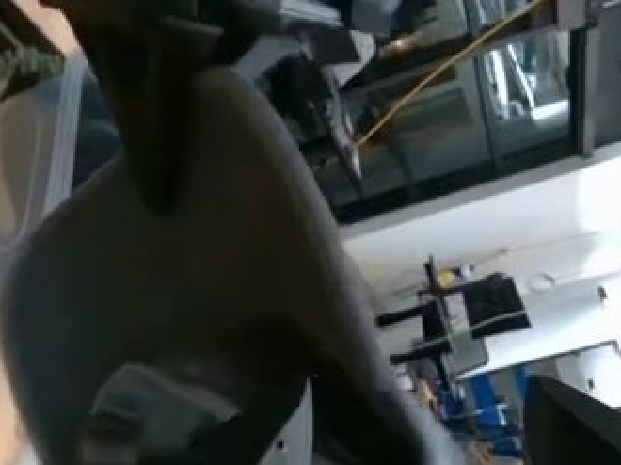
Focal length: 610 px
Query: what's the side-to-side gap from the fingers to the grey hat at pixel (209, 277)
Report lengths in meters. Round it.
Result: left 0.06 meters
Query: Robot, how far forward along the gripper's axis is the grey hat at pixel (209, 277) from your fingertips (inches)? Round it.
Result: ~4 inches
